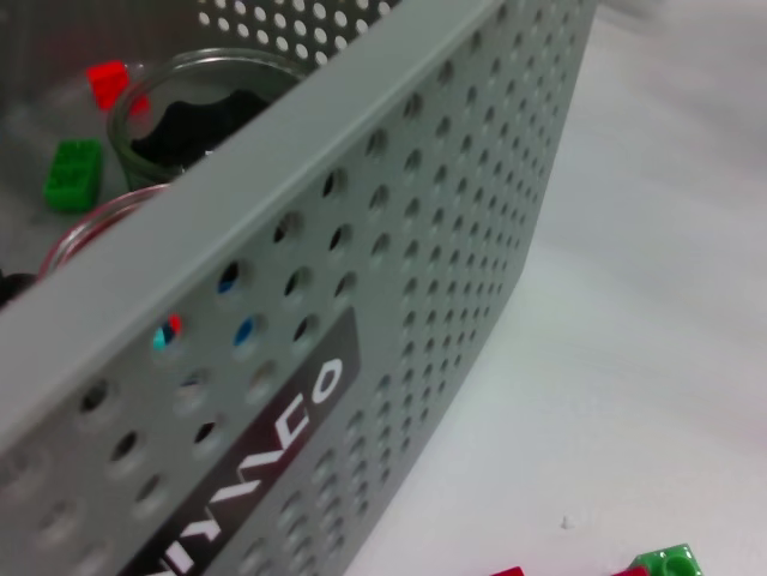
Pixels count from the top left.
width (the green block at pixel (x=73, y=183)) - 2 cm
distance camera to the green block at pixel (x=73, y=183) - 29 cm
